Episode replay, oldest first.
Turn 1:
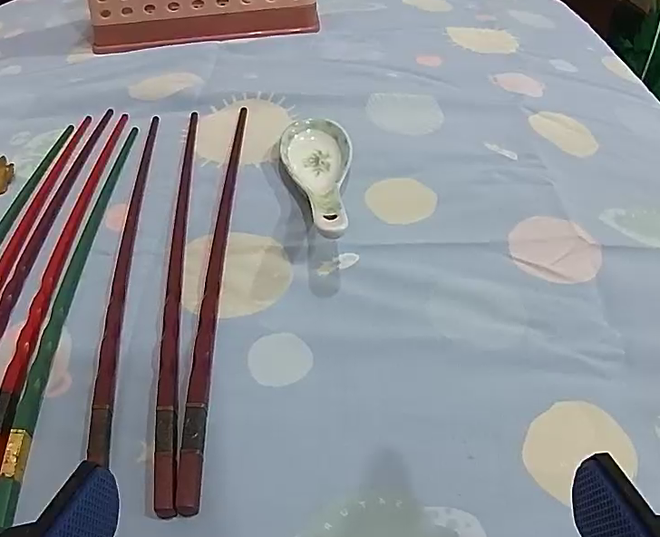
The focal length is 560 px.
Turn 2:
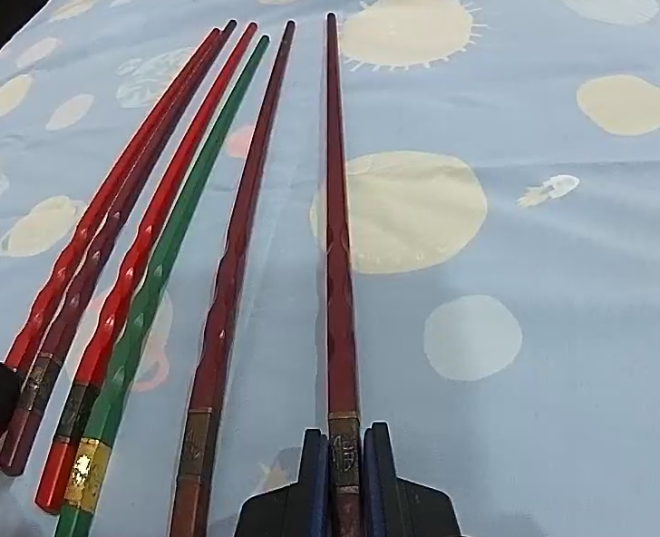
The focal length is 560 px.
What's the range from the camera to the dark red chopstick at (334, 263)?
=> Around 15.8 cm.
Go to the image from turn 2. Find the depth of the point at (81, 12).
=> Around 38.2 cm.
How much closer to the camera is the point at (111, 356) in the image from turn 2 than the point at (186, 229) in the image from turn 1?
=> 9.8 cm.
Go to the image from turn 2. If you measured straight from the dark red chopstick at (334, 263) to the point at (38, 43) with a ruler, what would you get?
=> Around 35.2 cm.
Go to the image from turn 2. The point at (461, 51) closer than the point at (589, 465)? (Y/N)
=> N.
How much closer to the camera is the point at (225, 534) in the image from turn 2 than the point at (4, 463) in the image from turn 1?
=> 5.0 cm.
